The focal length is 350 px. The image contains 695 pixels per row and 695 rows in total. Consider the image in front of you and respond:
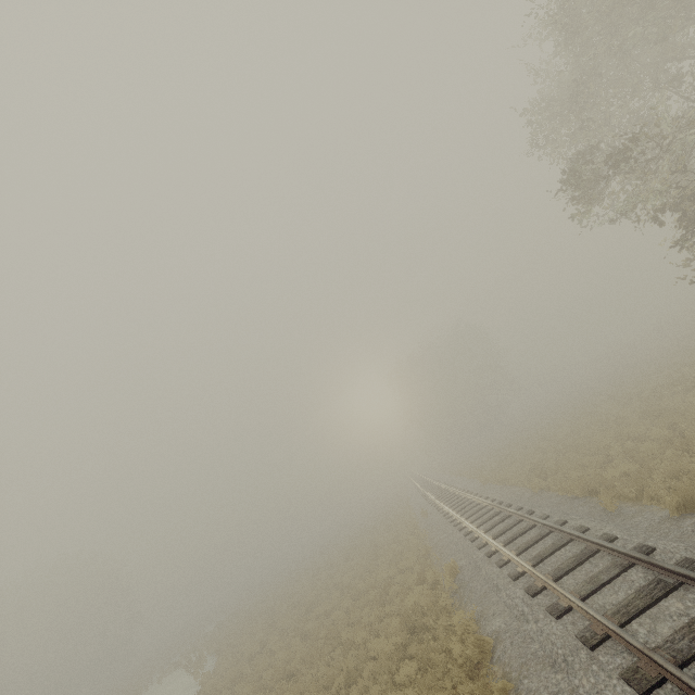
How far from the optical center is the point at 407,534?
24.2 m

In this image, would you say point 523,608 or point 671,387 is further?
point 671,387

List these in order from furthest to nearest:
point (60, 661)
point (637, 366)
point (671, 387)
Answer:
point (60, 661), point (637, 366), point (671, 387)

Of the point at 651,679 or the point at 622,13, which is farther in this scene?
the point at 622,13

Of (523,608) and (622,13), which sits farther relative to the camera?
(622,13)

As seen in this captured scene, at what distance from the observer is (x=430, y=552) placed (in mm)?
17141

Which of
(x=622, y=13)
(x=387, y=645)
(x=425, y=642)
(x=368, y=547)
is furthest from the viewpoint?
(x=368, y=547)

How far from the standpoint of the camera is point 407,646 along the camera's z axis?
1028 centimetres

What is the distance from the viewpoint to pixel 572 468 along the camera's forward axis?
15.7 metres

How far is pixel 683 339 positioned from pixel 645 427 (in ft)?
70.7

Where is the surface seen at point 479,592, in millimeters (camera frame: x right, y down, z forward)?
(3830, 7107, 10086)

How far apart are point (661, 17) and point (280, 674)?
27.6 metres

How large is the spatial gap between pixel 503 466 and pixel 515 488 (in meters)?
7.24

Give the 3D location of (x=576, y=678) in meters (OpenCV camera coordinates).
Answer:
(3.65, 5.28, 5.55)

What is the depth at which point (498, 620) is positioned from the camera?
8273mm

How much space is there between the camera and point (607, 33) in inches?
532

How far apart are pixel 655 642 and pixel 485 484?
61.5 feet
